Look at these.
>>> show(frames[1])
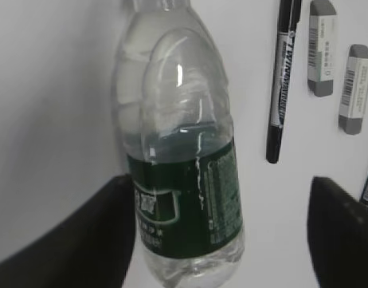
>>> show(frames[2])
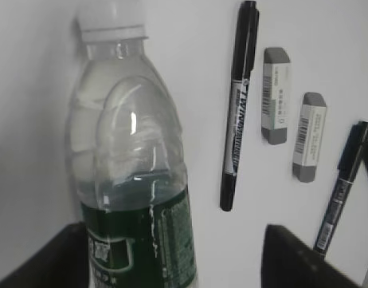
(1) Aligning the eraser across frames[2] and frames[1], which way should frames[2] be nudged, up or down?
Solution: up
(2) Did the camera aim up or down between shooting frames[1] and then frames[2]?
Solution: up
